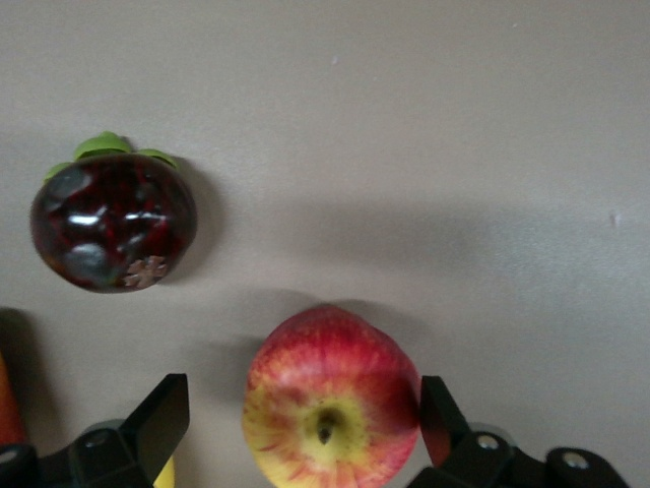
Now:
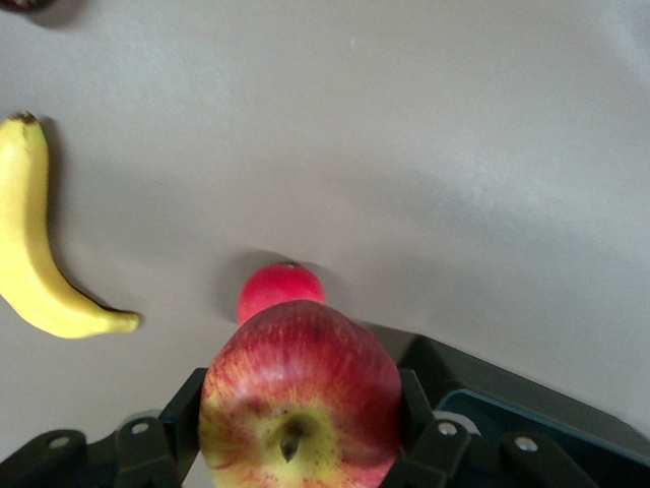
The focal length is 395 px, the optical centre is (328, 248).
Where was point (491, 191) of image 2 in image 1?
out of view
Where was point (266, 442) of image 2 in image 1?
moved
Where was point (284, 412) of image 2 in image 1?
moved
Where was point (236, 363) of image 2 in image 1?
moved
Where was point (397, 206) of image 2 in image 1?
out of view
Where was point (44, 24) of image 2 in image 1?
[165, 281]
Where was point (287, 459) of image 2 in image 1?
moved
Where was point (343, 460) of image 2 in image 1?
moved
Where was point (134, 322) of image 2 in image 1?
out of view
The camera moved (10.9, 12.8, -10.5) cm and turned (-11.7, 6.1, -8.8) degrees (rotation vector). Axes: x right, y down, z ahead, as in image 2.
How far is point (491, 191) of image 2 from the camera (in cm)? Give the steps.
Match in image 1: out of view, so can't triangulate
Depth ≈ 36.0 cm
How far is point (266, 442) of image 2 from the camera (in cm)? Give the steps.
Match in image 1: it moved, so can't triangulate
Depth ≈ 12.3 cm
